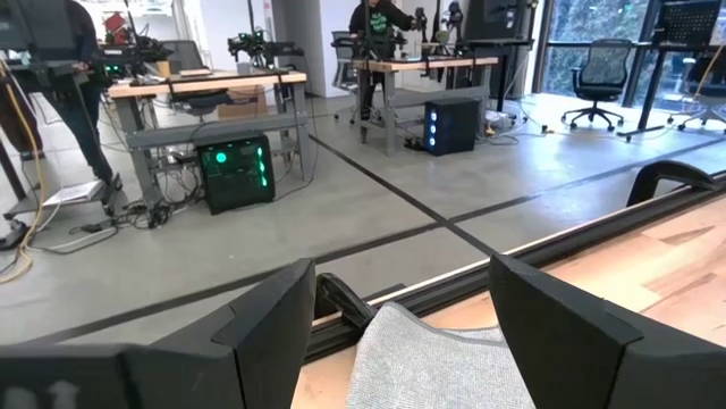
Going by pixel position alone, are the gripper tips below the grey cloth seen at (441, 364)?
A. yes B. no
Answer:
B.
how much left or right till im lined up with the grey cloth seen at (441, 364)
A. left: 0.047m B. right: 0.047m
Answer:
B.
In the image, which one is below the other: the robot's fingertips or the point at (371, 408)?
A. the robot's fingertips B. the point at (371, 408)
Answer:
B.
